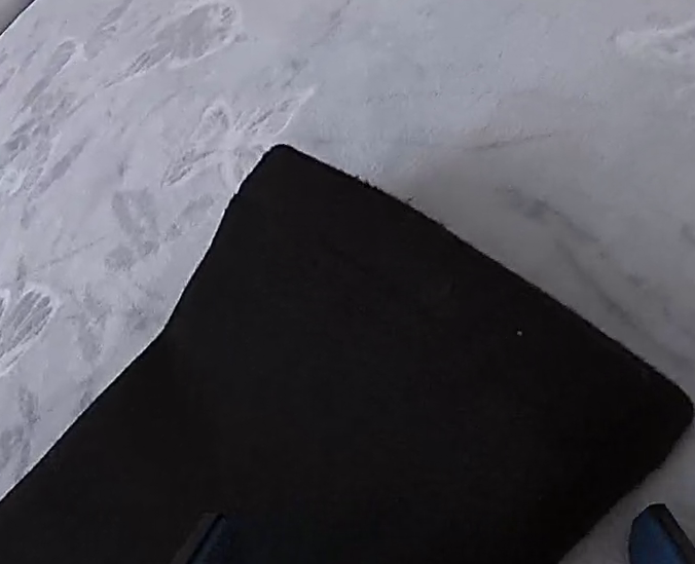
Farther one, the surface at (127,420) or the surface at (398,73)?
The surface at (398,73).
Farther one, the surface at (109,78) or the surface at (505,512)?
The surface at (109,78).
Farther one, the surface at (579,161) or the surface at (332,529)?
The surface at (579,161).
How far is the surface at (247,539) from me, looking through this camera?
5 inches.
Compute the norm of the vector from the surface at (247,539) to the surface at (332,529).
1 inch.
